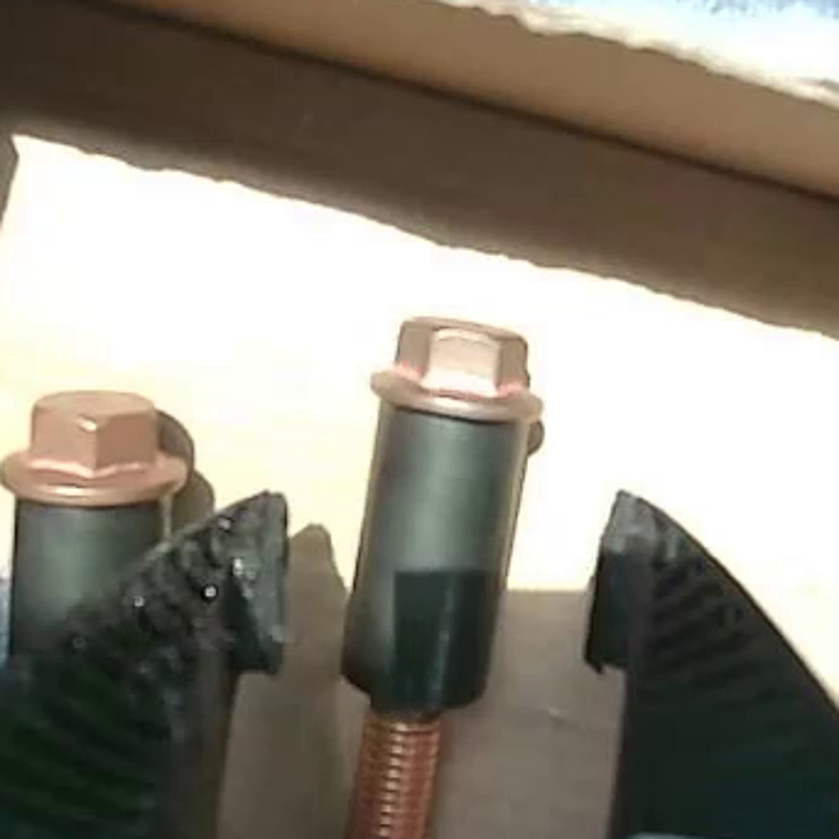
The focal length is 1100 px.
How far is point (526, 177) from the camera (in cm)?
14.1
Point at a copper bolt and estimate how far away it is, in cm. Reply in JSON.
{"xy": [396, 764], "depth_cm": 13.1}
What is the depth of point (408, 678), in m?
0.12
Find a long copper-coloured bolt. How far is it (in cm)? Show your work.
Position in the image: (457, 418)
Opposite edges: (349, 609), (493, 625)
Span in pixels = √((493 - 349)² + (625 - 609)²) = 145 px
Real span ≈ 1.6 cm
Distance = focal length × real span / span in pixels = 1100 × 1.6 / 145 = 12.1 cm
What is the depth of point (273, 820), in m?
0.14
